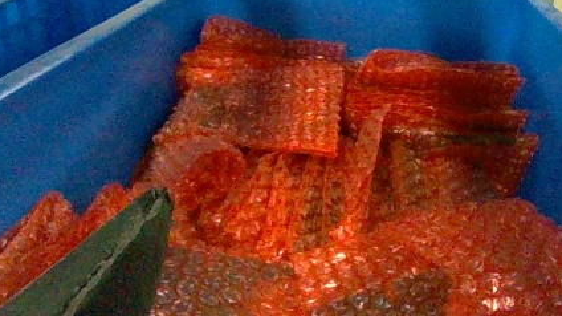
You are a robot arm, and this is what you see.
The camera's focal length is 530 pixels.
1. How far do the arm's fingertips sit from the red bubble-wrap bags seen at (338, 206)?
242 millimeters
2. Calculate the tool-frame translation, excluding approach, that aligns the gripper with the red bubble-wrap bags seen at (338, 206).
9 millimeters to the left, 166 millimeters down
